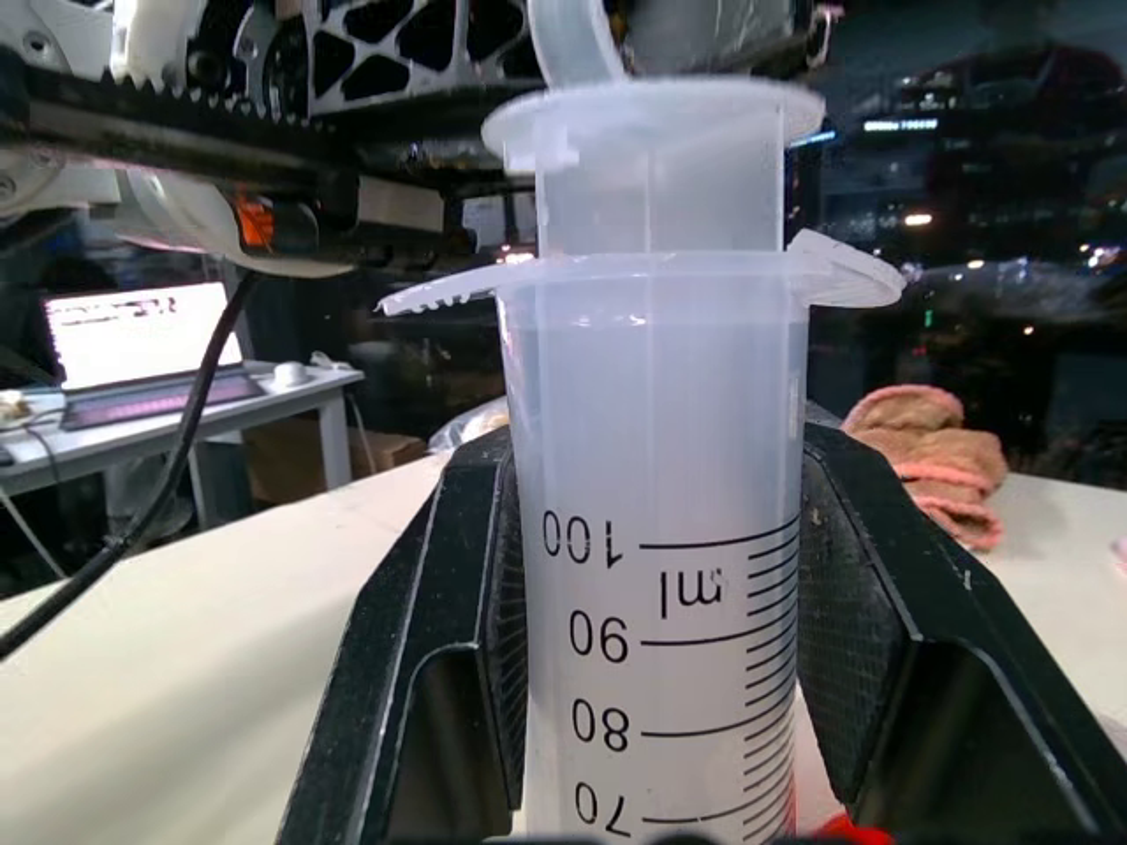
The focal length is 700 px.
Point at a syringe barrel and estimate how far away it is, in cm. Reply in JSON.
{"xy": [655, 374], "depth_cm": 6.7}
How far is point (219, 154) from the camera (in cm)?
9.9
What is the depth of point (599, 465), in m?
0.069
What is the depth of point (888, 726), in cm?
6.2
